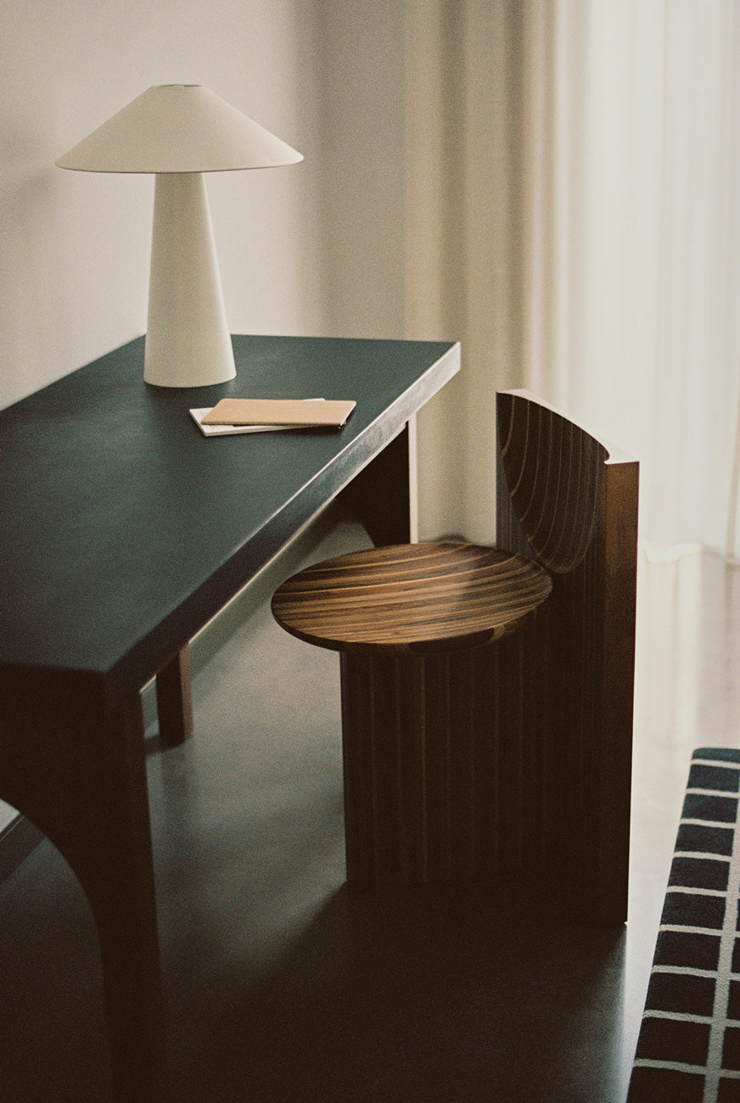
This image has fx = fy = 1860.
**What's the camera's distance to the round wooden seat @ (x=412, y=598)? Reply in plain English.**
The round wooden seat @ (x=412, y=598) has a depth from the camera of 271 centimetres.

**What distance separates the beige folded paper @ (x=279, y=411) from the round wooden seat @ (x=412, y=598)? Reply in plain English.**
The distance from the beige folded paper @ (x=279, y=411) to the round wooden seat @ (x=412, y=598) is 33 centimetres.

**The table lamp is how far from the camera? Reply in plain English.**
Looking through the camera, the table lamp is about 283 centimetres away.

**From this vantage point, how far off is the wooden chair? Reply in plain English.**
The distance from the camera to the wooden chair is 281 centimetres.

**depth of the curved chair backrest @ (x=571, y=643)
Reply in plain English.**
Looking through the camera, the curved chair backrest @ (x=571, y=643) is about 275 centimetres away.

